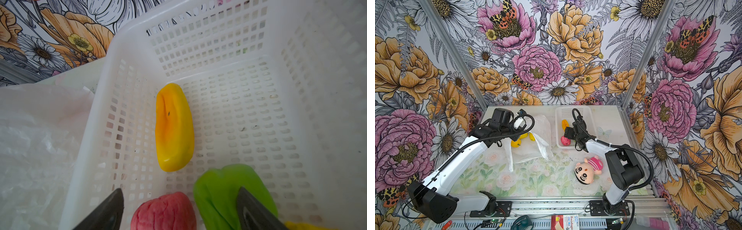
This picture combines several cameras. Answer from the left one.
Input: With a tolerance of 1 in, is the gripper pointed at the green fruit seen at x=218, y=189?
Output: No
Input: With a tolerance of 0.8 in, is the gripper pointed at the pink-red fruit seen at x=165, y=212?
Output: No
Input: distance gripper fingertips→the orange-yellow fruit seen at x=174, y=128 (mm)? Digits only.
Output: 81
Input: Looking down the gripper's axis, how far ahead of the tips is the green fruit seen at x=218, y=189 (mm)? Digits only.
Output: 13
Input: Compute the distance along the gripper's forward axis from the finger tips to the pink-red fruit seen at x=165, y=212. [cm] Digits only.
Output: 1.0
